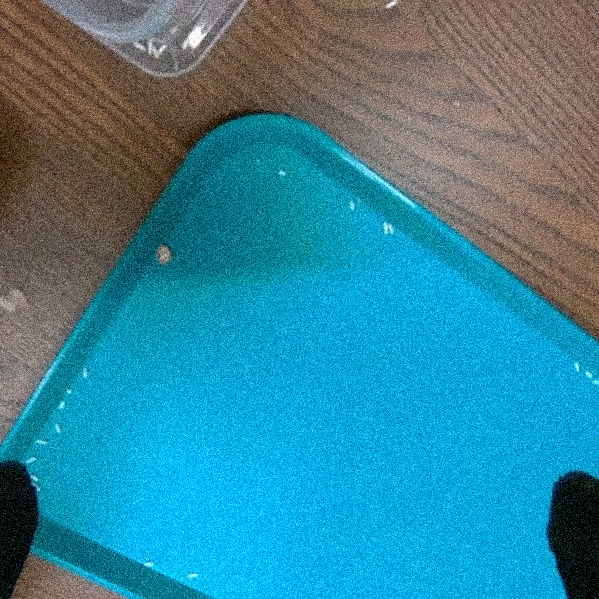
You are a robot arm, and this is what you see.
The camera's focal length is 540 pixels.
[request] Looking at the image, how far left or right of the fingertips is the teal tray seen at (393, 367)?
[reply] right 0.059 m
